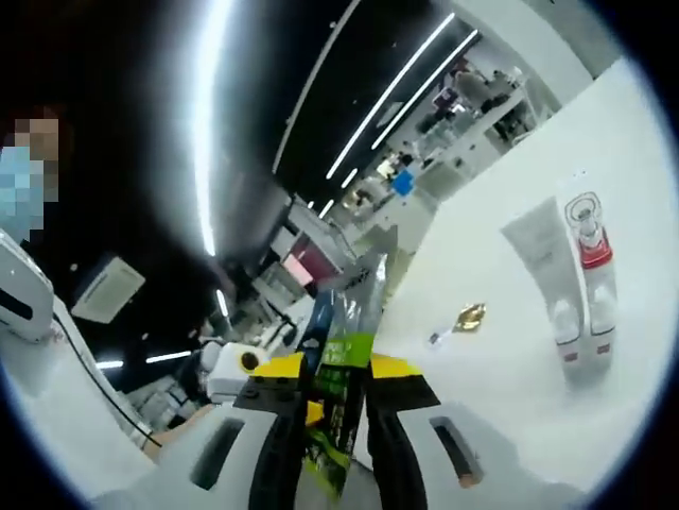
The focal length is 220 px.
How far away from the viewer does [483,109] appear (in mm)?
2520

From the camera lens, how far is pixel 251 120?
2339mm

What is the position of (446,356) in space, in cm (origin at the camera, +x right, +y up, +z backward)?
(19.9, -18.1, -34.2)

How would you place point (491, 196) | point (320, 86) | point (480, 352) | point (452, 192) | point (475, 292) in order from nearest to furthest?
point (480, 352) → point (475, 292) → point (491, 196) → point (452, 192) → point (320, 86)

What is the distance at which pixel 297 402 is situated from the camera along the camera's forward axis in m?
0.070

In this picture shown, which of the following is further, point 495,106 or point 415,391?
point 495,106

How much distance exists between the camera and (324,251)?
694 mm

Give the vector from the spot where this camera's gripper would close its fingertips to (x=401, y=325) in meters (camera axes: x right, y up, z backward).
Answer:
(0.164, -0.130, -0.438)

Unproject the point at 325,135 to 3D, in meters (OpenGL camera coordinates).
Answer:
(-0.210, 2.375, -3.990)

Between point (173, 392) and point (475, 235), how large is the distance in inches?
235.13

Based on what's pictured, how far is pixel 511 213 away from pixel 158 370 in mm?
6196

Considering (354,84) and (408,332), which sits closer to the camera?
(408,332)

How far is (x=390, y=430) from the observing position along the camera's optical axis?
0.054 metres

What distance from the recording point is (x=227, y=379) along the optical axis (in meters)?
0.188

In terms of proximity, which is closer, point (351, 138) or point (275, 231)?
point (275, 231)

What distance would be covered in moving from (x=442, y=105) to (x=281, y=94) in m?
3.402

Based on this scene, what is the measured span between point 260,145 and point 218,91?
125.1 centimetres

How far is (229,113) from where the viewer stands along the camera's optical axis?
6.493 feet

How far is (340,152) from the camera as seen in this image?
4781 mm

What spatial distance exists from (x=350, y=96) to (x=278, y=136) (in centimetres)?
161.0

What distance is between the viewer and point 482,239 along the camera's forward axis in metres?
0.519

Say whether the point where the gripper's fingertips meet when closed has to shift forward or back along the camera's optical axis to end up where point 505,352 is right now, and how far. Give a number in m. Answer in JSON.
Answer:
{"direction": "forward", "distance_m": 0.107}

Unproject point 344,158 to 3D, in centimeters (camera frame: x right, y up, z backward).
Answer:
(20.0, 229.8, -498.4)

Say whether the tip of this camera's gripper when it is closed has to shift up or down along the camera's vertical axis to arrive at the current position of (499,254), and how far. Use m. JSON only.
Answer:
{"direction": "up", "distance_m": 0.059}

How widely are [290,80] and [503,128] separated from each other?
9.149 feet

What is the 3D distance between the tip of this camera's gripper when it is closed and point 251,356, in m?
0.154

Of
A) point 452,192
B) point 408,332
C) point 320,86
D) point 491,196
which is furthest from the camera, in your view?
point 320,86
